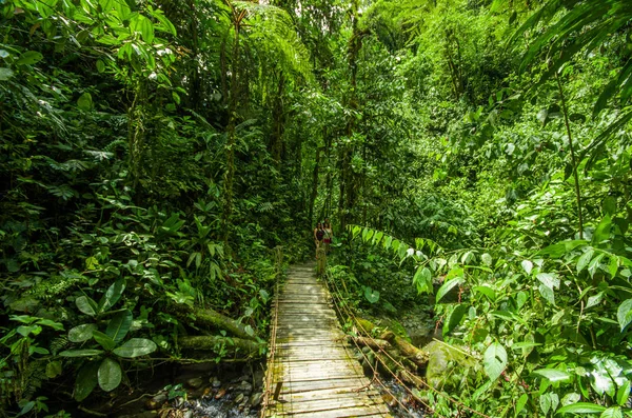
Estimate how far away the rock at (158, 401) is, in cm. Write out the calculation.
Opposite edges: (147, 409), (166, 393)
True size ≈ 30.2 cm
Size in the image = √((166 − 147)² + (409 − 393)²) = 25 px
Focal length ≈ 270 px
Distance = focal length × true size ÷ size in the image = 270 × 30.2 ÷ 25 = 326.2 cm
